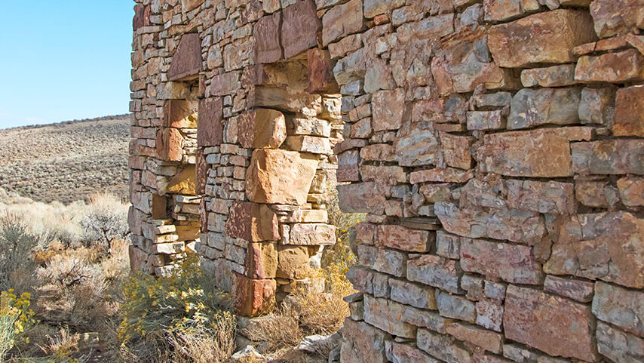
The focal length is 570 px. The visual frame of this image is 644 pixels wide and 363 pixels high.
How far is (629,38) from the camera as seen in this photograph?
2293mm

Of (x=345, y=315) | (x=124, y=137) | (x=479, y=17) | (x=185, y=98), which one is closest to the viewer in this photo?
(x=479, y=17)

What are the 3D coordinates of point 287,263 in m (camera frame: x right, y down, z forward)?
(-0.33, 0.77, 5.53)

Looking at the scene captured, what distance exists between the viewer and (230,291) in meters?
5.69

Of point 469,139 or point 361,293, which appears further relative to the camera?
point 361,293

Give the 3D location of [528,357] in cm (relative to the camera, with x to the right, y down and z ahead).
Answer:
(95, 81, 275)

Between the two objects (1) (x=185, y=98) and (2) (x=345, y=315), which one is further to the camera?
(1) (x=185, y=98)

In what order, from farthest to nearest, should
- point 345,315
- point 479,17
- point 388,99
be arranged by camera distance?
point 345,315 > point 388,99 > point 479,17

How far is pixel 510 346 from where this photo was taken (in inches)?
112

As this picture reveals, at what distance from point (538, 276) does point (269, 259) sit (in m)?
3.09

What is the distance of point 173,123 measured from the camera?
7.01m

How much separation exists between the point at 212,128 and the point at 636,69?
4547 mm

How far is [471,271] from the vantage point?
10.1 ft

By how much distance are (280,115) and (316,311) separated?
1.84 meters

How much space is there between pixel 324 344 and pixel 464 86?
2.64 metres

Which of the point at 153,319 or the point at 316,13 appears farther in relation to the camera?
the point at 153,319

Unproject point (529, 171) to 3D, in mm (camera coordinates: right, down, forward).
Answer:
(973, -50, 2712)

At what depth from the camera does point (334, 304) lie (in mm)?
5384

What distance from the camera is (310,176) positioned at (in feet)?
18.7

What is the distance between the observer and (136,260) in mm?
7637

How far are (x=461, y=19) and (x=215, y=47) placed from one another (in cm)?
363

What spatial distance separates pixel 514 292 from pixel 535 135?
2.49 ft

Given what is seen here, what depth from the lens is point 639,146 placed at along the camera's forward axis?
2282mm
